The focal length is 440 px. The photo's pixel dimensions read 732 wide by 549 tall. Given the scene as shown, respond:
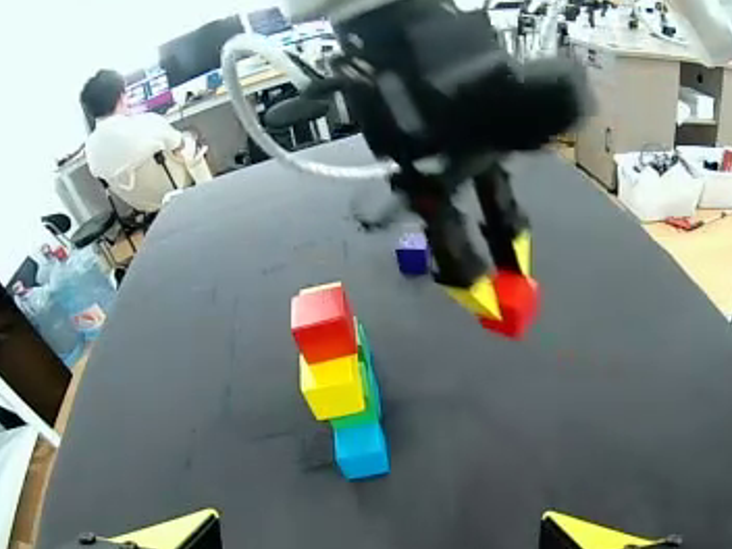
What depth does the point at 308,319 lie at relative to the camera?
9.42 inches

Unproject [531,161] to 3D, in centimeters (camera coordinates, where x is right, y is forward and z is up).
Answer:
(24.0, 60.6, 17.6)

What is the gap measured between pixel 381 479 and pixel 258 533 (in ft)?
0.311

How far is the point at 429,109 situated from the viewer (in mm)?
179

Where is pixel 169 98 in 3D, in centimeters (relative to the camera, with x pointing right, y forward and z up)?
(-119.3, 237.4, 113.7)

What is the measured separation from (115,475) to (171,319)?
0.208 meters

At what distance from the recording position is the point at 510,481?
25.0 cm

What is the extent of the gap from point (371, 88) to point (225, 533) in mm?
292

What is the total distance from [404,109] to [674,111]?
2269mm

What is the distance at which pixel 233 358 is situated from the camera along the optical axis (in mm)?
403

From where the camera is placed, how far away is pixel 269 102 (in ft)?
7.987

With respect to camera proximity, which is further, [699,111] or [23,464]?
[699,111]

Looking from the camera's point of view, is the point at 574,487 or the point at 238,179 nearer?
the point at 574,487

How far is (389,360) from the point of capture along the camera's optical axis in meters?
0.359

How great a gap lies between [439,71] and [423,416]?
23.5 centimetres

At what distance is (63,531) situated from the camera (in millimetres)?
273

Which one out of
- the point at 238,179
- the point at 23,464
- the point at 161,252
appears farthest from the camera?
the point at 23,464

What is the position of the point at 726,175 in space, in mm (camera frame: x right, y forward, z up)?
(1770, 1609, 607)

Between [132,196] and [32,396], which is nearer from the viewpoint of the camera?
[32,396]

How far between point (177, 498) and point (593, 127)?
2297mm

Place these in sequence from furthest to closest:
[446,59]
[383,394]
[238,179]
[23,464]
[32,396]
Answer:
1. [32,396]
2. [23,464]
3. [238,179]
4. [383,394]
5. [446,59]

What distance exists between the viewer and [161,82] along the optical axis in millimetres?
2387

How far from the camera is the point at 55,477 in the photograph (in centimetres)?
32.5
